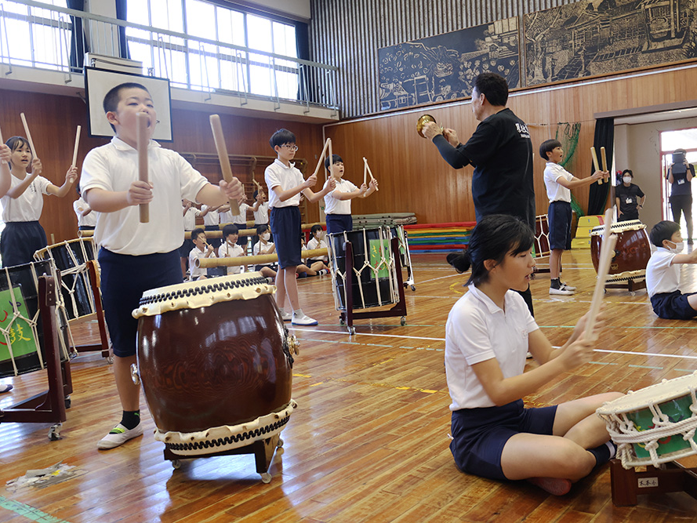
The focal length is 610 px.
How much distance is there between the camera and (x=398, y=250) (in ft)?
16.1

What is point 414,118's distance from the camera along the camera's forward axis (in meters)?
14.1

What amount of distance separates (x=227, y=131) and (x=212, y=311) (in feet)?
38.9

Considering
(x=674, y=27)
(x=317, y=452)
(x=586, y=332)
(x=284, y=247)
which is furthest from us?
(x=674, y=27)

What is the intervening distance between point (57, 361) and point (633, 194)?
1047 centimetres

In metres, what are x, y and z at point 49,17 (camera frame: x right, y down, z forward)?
(-5.07, -4.12, 10.18)

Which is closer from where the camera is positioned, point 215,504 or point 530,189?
point 215,504

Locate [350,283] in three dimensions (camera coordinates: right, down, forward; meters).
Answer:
(0.02, 0.18, 4.90)

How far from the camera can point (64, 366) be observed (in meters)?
3.26

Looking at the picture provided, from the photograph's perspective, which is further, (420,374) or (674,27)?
(674,27)

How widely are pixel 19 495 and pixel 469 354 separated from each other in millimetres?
1681

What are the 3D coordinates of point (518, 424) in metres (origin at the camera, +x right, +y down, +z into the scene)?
(0.58, 0.56, 2.09)

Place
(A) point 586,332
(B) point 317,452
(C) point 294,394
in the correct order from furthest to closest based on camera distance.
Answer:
(C) point 294,394
(B) point 317,452
(A) point 586,332

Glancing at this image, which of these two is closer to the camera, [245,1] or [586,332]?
[586,332]

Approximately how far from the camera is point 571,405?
208 centimetres

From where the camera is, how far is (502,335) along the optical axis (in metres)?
2.04

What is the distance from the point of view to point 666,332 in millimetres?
4200

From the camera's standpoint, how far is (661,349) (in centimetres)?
372

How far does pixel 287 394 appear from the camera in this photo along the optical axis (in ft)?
7.46

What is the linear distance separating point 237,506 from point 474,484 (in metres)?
0.79

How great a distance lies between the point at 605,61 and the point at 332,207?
8.08m

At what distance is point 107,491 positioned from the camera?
2168 mm

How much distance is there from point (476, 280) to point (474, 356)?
277 mm
